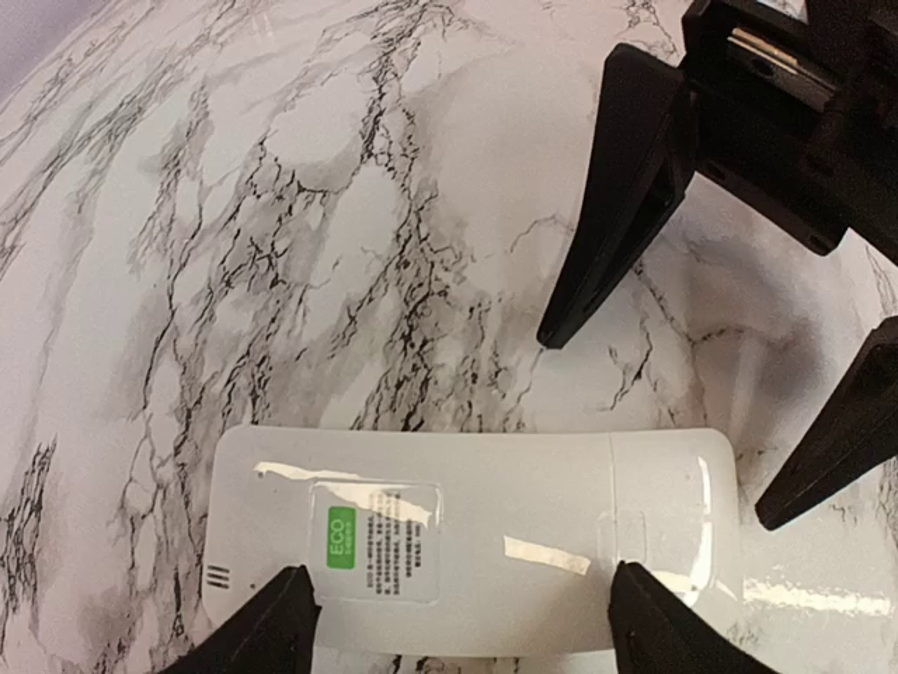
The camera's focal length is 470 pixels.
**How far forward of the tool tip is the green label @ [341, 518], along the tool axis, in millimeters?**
around 15 mm

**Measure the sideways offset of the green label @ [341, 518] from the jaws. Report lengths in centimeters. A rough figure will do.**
left by 3 cm

